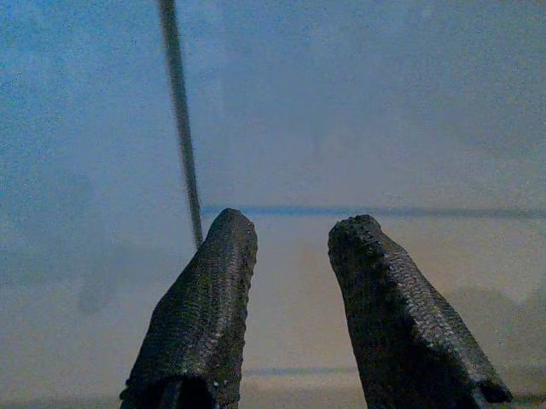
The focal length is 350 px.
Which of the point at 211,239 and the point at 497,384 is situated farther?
the point at 211,239

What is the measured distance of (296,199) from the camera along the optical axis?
16.9cm

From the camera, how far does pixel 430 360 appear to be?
56 millimetres

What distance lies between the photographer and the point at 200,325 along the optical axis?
0.06m

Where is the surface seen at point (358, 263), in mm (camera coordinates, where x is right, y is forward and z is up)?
(21, 82, -16)

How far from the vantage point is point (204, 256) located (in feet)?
0.24

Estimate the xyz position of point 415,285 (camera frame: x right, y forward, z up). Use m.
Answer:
(0.028, 0.066, -0.017)

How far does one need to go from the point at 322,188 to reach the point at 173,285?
4.32 inches

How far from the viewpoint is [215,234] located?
8.4 centimetres

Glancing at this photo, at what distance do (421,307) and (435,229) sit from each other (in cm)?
14.3

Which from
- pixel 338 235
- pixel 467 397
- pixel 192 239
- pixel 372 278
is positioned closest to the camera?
pixel 467 397

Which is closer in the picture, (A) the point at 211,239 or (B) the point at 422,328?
(B) the point at 422,328

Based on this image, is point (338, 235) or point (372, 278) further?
point (338, 235)

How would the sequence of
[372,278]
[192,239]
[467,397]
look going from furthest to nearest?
[192,239]
[372,278]
[467,397]

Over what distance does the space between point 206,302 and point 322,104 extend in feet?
0.33

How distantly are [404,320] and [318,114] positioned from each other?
0.10 meters

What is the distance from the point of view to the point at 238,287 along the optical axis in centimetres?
7.0

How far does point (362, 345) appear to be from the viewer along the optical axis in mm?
77

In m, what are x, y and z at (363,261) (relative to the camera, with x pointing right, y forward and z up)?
(0.021, 0.078, -0.014)

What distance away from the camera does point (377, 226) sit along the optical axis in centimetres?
9.2

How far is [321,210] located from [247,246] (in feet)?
0.31

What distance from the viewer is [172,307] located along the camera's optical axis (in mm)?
64
